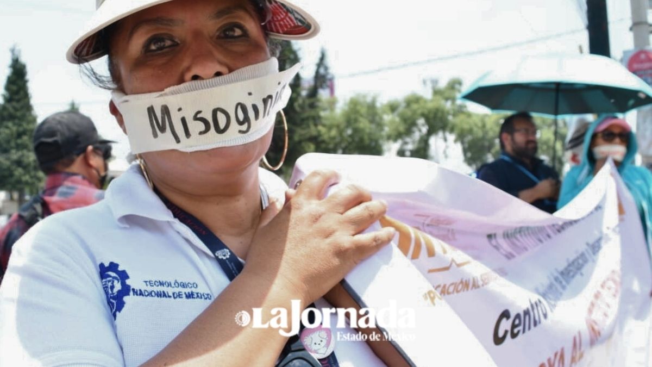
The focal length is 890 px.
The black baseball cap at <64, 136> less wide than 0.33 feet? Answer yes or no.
no

